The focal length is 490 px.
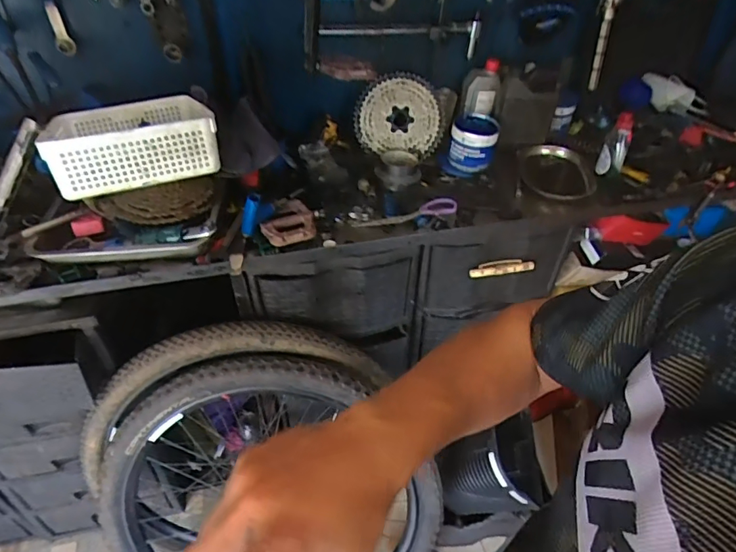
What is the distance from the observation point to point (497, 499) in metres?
1.124

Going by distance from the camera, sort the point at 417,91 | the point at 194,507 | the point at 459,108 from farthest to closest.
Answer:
the point at 194,507 → the point at 459,108 → the point at 417,91

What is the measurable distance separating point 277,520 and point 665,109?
1304 mm

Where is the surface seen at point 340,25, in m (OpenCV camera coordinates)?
(-0.059, -0.541, 1.058)

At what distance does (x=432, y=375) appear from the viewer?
0.363 metres

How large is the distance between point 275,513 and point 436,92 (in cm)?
104.7

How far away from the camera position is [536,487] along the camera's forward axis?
1211mm

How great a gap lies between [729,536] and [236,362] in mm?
856

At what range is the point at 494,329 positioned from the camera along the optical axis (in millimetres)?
428

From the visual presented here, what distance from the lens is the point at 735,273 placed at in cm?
23.7

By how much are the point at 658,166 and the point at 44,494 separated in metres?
1.614

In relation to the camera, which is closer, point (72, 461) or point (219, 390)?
point (219, 390)

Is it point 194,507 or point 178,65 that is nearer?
point 178,65

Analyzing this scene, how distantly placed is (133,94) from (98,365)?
1.778 ft

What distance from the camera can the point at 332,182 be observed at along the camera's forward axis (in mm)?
1027

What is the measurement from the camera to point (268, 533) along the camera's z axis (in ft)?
0.796

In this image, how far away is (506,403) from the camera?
0.398 meters

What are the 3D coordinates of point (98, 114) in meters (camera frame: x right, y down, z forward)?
(-0.507, -0.305, 0.919)

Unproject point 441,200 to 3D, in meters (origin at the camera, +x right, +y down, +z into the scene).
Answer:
(0.143, -0.147, 0.956)

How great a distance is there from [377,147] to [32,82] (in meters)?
0.675

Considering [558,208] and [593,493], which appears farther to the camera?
[558,208]

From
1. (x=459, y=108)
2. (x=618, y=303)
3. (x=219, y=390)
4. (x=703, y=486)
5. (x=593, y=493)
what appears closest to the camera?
(x=703, y=486)

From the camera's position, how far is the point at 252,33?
96.7 centimetres
